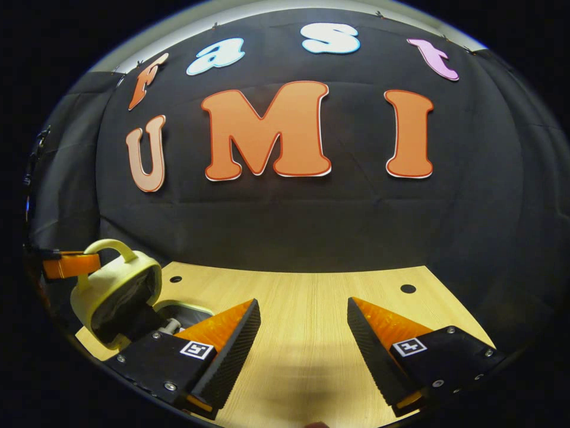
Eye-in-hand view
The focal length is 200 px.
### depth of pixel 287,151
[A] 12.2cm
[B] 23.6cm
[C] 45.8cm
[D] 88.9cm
C

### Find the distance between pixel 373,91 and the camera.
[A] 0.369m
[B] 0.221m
A

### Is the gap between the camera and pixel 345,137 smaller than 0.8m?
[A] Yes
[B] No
A

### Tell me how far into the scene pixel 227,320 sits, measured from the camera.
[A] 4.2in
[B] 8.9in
A

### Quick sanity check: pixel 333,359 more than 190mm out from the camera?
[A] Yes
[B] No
A

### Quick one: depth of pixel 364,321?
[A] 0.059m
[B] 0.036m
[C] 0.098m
C

